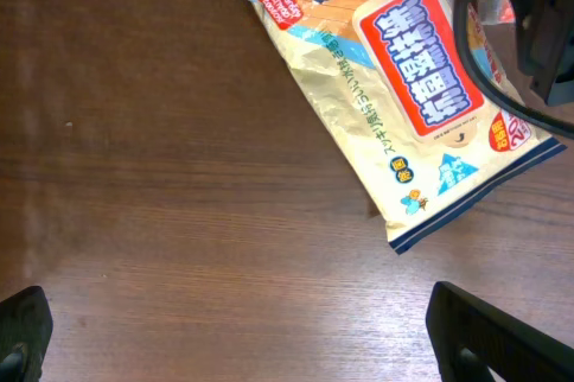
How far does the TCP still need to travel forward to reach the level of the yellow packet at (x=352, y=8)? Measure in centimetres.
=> I'd say 17.9 centimetres.
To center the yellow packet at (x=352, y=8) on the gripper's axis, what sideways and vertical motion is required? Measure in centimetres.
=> Shift 6.7 centimetres right and 5.7 centimetres up.
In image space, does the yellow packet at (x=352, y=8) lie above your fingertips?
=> Yes.
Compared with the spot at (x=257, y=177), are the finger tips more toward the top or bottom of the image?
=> The finger tips are closer to the bottom edge than the spot at (x=257, y=177).
